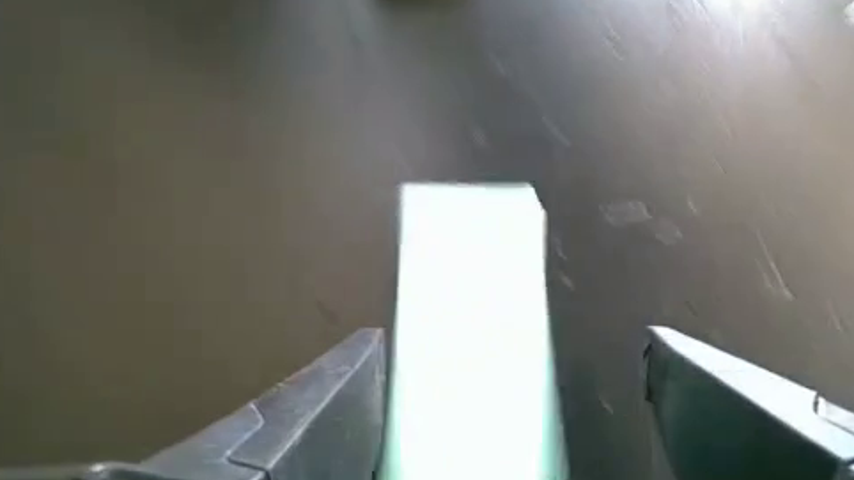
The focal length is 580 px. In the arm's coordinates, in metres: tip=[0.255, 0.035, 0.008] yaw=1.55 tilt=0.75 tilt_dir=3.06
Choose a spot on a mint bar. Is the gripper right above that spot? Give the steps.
Mint bar: at (472, 340)
Spot straight below the gripper: (516, 361)
Gap right in the picture ≈ -0.009 m
Gap up in the picture ≈ 0.004 m
Picture right, in the arm's axes = (cos(yaw), sin(yaw)) = (cos(1.55), sin(1.55)) = (0.021, 1.000)
Picture up, in the arm's axes = (-sin(yaw), cos(yaw)) = (-1.000, 0.021)
Move = gap right × picture right + gap up × picture up = -0.009 × (0.021, 1.000) + 0.004 × (-1.000, 0.021) = (-0.004, -0.009) m
Target = tip + move = (0.255, 0.035) + (-0.004, -0.009) = (0.251, 0.026) m
Distance to move = √((-0.004)² + (-0.009)²) = 0.010 m
Lined up (within 0.02 m)? 0.010 < 0.02, so yes
